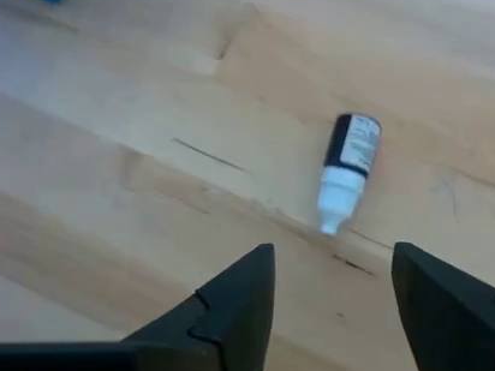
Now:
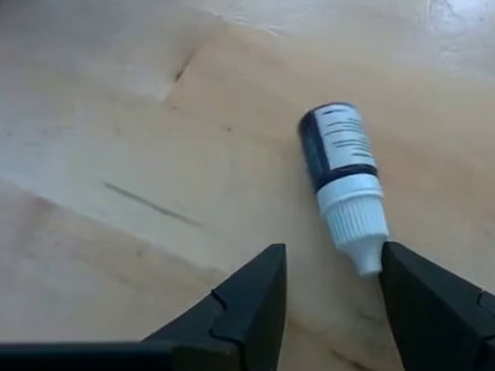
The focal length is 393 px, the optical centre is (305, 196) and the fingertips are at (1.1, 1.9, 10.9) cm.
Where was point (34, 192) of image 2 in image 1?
[124, 144]
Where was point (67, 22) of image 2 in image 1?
[132, 8]
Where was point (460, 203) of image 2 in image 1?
[426, 158]
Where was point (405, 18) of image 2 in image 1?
[396, 7]
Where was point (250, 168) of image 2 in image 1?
[280, 130]
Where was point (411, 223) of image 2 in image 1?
[389, 172]
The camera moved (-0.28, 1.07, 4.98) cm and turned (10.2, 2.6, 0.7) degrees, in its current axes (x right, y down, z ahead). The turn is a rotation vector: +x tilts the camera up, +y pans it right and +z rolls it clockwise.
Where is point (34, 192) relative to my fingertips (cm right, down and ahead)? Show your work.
Same point in image 1: (124, 144)
Lens distortion: small
Corrected for the turn = (124, 144) rotated by (-10.2, -2.6, -0.7) degrees = (103, 216)
Shift in x = 103 - 34 = 69 px
Pixels from centre = 103 - 305 = -202 px
Depth = (focal length * move right - pixels from centre * move ahead) / shift = (393 * (-0.28) - (-202) * 4.98) / 69 = (-110.04 - (-1005.96)) / 69 = 895.92 / 69 = 13.0 cm
Right of the camera = (x - centre x) * depth / focal length = (34 - 305) * 13.0 / 393 = -9.0 cm
Down from the camera = (y - centre y) * depth / focal length = (192 - 196) * 13.0 / 393 = -0.1 cm
From the fingertips = (right, down, depth) - fingertips = (-9.0, -0.1, 13.0) - (1.1, 1.9, 10.9) = (-10.1, -2.0, 2.1) cm
If I closed now, would that point be between the fingertips? no
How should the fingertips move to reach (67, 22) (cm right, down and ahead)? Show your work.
Same point in image 1: (132, 8)
Lens distortion: small
Corrected for the turn = (132, 8) rotated by (-10.2, -2.6, -0.7) degrees = (121, 87)
Shift in y = 87 - 22 = 65 px
Pixels from centre = 87 - 196 = -109 px
Depth = (focal length * move down - pixels from centre * move ahead) / shift = (393 * 1.07 - (-109) * 4.98) / 65 = (420.51 - (-542.82)) / 65 = 963.33 / 65 = 14.8 cm
Right of the camera ~ -9.1 cm
Down from the camera ~ -6.7 cm
From the fingertips = (right, down, depth) - fingertips = (-9.1, -6.7, 14.8) - (1.1, 1.9, 10.9) = (-10.2, -8.6, 3.9) cm
If I closed now, would that point be between the fingertips? no
